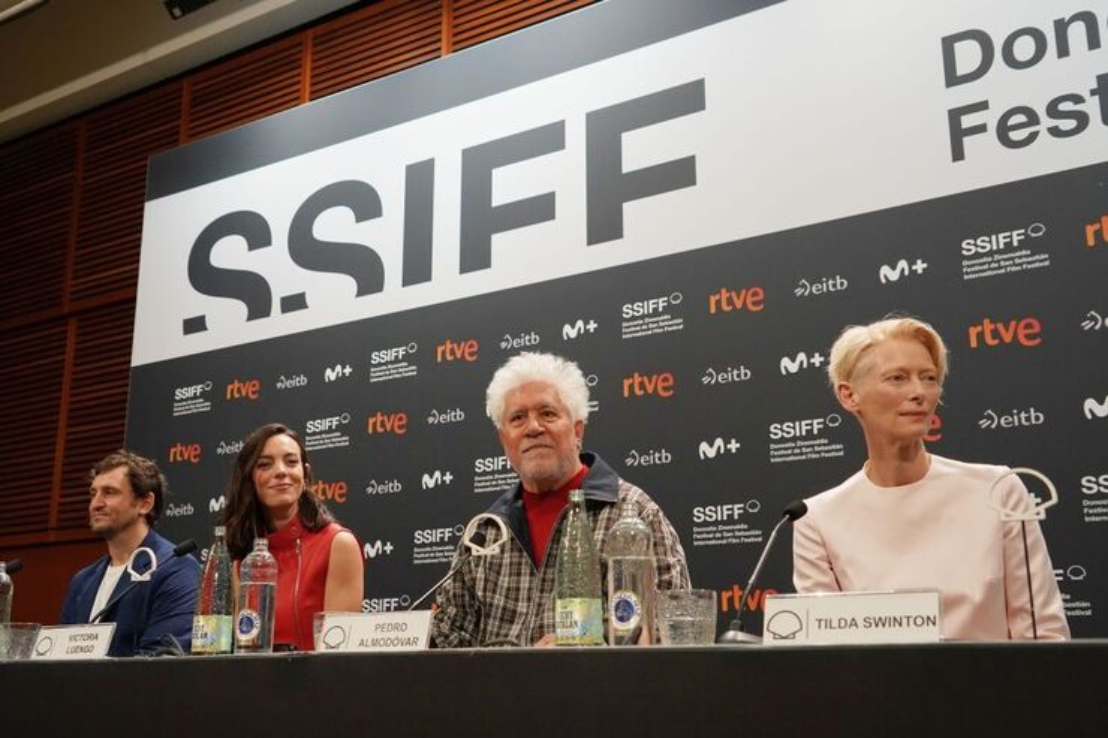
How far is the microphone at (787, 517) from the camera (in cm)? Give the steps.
Edges: (804, 500), (733, 644)
Real span across the line of sight ≈ 22.3 cm
Span in pixels = √((804 - 733)² + (644 - 500)²) = 161 px
Focal length ≈ 1080 px
Depth = focal length · real span / span in pixels = 1080 · 22.3 / 161 = 149.6 cm
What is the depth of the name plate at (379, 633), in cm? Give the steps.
Edges: (313, 634), (430, 631)
Real span across the line of sight ≈ 18.2 cm
Span in pixels = √((430 - 313)² + (634 - 631)²) = 117 px
Depth = focal length · real span / span in pixels = 1080 · 18.2 / 117 = 168.0 cm
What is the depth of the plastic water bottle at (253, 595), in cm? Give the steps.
Edges: (259, 537), (253, 653)
Real span across the line of sight ≈ 21.3 cm
Span in pixels = √((259 - 253)² + (653 - 537)²) = 116 px
Depth = focal length · real span / span in pixels = 1080 · 21.3 / 116 = 198.3 cm
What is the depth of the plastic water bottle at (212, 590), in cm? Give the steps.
Edges: (218, 526), (212, 654)
Real span across the line of sight ≈ 24.9 cm
Span in pixels = √((218 - 212)² + (654 - 526)²) = 128 px
Depth = focal length · real span / span in pixels = 1080 · 24.9 / 128 = 210.1 cm
